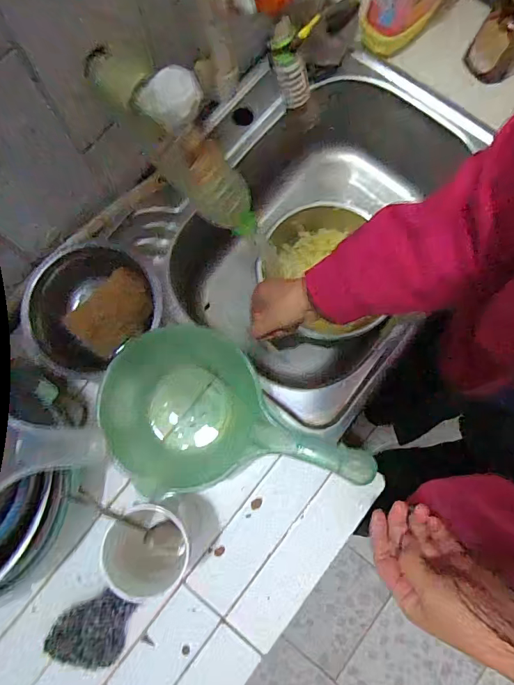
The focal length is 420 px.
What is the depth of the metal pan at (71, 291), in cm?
50.8
